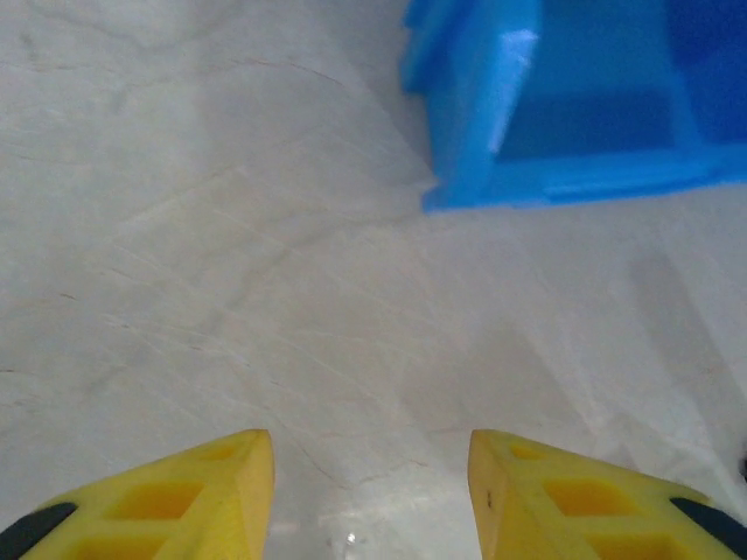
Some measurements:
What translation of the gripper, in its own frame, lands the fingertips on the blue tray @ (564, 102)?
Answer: right: 9.6 centimeters, then up: 5.4 centimeters, then forward: 17.0 centimeters
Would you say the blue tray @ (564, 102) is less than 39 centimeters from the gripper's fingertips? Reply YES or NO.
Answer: YES
